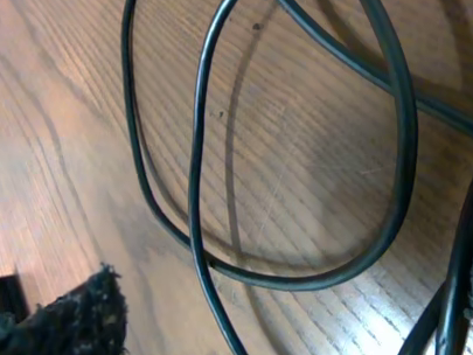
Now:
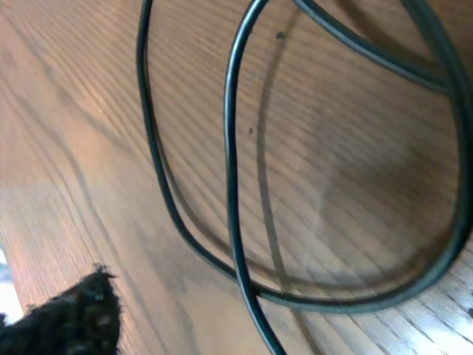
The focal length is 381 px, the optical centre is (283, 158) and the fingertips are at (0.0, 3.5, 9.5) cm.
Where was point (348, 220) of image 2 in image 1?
[300, 205]
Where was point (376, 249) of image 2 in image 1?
[320, 233]
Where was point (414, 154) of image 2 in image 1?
[362, 153]
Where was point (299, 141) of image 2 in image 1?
[264, 129]
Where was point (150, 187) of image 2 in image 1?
[123, 158]
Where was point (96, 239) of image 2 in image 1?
[67, 204]
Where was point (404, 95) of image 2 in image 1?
[360, 95]
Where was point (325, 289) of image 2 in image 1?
[272, 265]
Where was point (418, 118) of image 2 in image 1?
[369, 119]
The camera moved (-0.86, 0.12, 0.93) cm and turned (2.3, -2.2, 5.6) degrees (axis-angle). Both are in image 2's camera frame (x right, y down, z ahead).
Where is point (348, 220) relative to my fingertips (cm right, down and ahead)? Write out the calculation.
Match in image 1: (300, 205)
Lens distortion: small
Without the rotation = (300, 205) rotated by (-2.3, 2.2, -5.6) degrees = (320, 218)
Shift in x = 320 − 348 = -28 px
Pixels from centre = 320 − 283 = 37 px
Depth = (focal length × move right − pixels from centre × move ahead) ÷ shift = (381 × (-0.86) − 37 × 0.93) ÷ (-28) = (-327.66 − 34.41) ÷ (-28) = -362.07 ÷ (-28) = 12.9 cm
Right of the camera = (x − centre x) × depth ÷ focal length = (348 − 283) × 12.9 ÷ 381 = 2.2 cm
Down from the camera = (y − centre y) × depth ÷ focal length = (220 − 158) × 12.9 ÷ 381 = 2.1 cm
From the fingertips = (right, down, depth) − fingertips = (2.2, 2.1, 12.9) − (0.0, 3.5, 9.5) = (2.2, -1.4, 3.4) cm
Is that point where the fingertips would close? no
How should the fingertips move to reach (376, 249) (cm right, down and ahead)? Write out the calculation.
Match in image 1: (320, 233)
Lens distortion: small
Without the rotation = (320, 233) rotated by (-2.3, 2.2, -5.6) degrees = (343, 245)
Shift in x = 343 − 376 = -33 px
Pixels from centre = 343 − 283 = 60 px
Depth = (focal length × move right − pixels from centre × move ahead) ÷ shift = (381 × (-0.86) − 60 × 0.93) ÷ (-33) = (-327.66 − 55.8) ÷ (-33) = -383.46 ÷ (-33) = 11.6 cm
Right of the camera = (x − centre x) × depth ÷ focal length = (376 − 283) × 11.6 ÷ 381 = 2.8 cm
Down from the camera = (y − centre y) × depth ÷ focal length = (249 − 158) × 11.6 ÷ 381 = 2.8 cm
From the fingertips = (right, down, depth) − fingertips = (2.8, 2.8, 11.6) − (0.0, 3.5, 9.5) = (2.8, -0.7, 2.1) cm
Is that point where the fingertips would close? no
